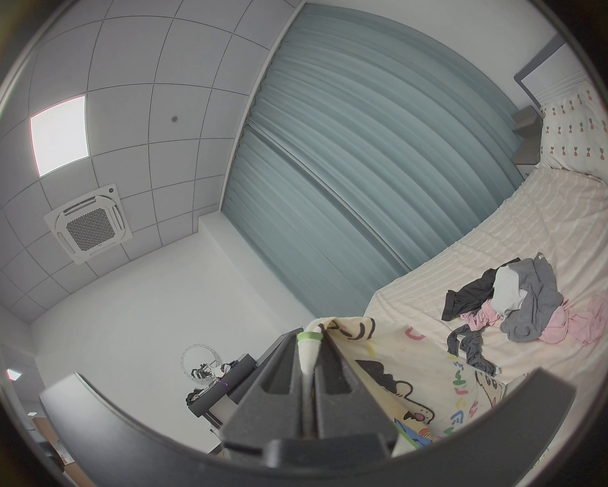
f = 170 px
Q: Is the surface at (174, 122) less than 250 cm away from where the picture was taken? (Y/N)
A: Y
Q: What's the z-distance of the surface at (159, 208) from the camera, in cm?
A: ~181.4 cm
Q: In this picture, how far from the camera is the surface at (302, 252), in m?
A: ~2.145 m
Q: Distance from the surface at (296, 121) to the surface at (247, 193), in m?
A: ~1.236 m
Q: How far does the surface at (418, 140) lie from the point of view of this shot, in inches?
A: ~39.6 in
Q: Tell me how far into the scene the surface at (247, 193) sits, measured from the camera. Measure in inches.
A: ~90.8 in
